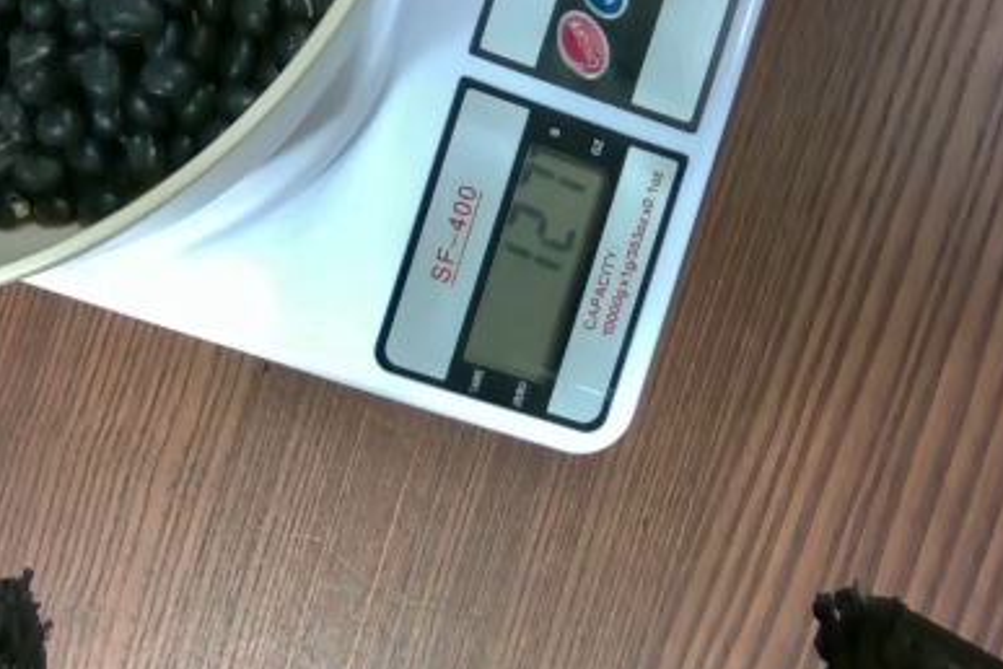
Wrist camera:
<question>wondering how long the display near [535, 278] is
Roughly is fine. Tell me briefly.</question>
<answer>2 in end to end.</answer>
